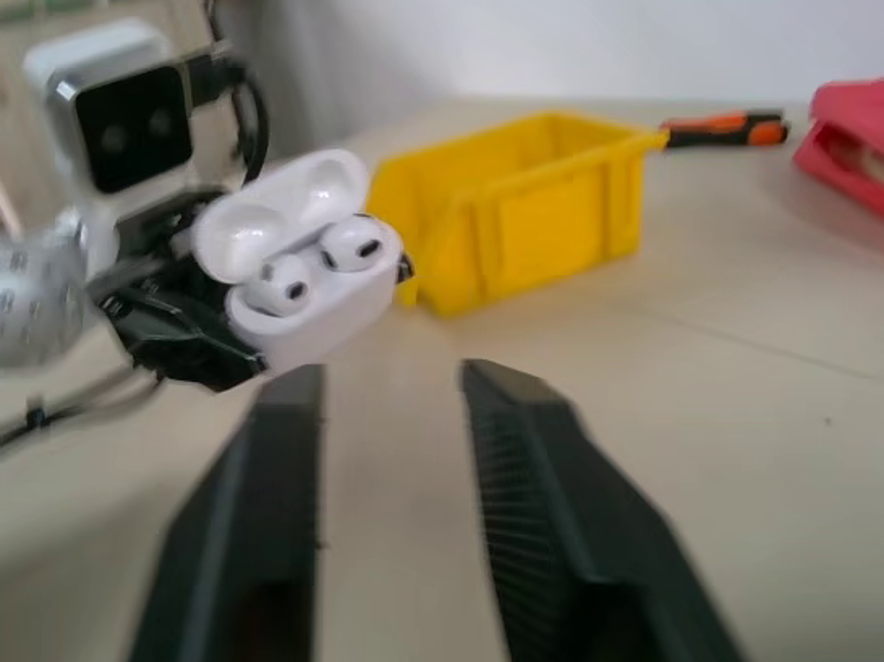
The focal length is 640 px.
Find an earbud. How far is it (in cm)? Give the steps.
Location: (353, 240)
Endpoints: (319, 242), (382, 242)
Span in the image = 382 − 319 = 63 px
Real span ≈ 1.8 cm
Distance from the camera = focal length × real span / span in the image = 640 × 1.8 / 63 = 18.3 cm
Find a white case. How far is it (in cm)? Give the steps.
Location: (277, 216)
Endpoints: (262, 179), (347, 339)
Span in the image = √((347 − 262)² + (339 − 179)²) = 181 px
Real span ≈ 5.1 cm
Distance from the camera = focal length × real span / span in the image = 640 × 5.1 / 181 = 18.0 cm
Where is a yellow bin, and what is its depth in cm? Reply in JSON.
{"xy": [518, 206], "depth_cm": 37.3}
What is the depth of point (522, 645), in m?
0.068
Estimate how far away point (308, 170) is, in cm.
17.6
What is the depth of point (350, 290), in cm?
17.9
